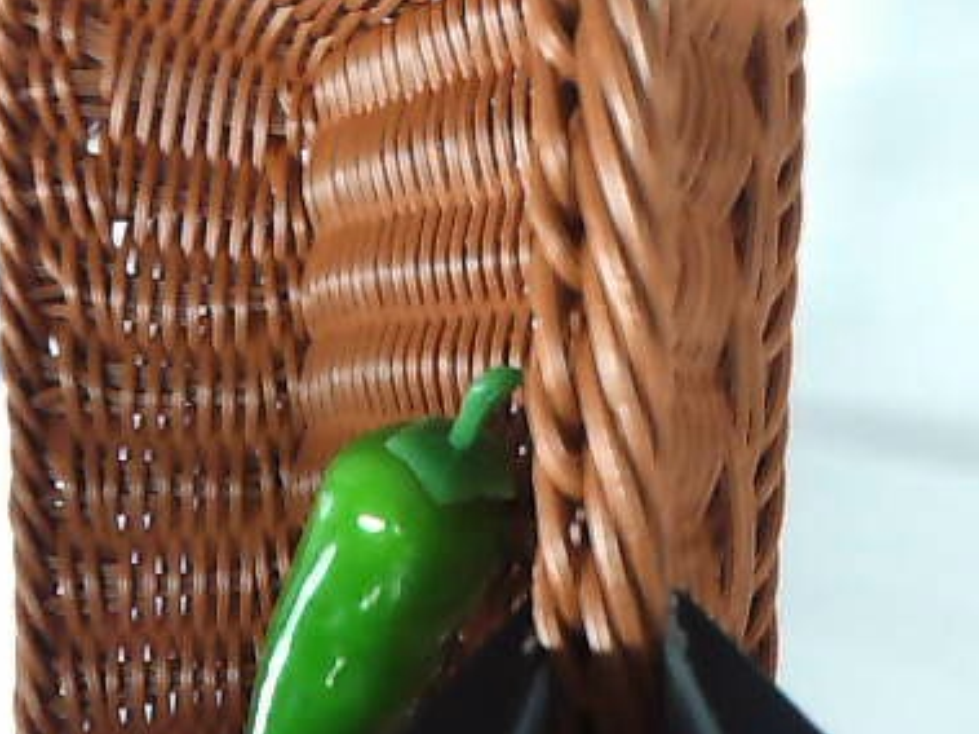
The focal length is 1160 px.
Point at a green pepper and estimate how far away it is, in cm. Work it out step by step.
Position in the image: (368, 616)
Edges: (287, 574), (460, 635)
Apparent size = √((460 - 287)² + (635 - 574)²) = 183 px
Physical size ≈ 3.2 cm
Depth = focal length · physical size / apparent size = 1160 · 3.2 / 183 = 20.3 cm
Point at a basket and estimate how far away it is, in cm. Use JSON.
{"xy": [202, 306], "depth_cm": 26.4}
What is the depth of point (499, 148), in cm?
22.9
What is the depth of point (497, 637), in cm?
11.6
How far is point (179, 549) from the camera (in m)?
0.258
